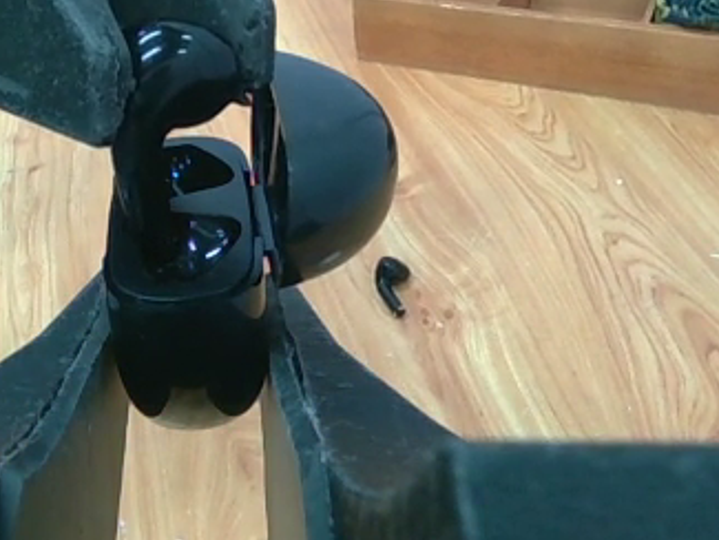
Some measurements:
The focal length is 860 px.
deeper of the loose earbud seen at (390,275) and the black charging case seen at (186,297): loose earbud
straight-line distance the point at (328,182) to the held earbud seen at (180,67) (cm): 2
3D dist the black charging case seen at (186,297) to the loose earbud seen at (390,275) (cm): 33
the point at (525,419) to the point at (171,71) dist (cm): 30
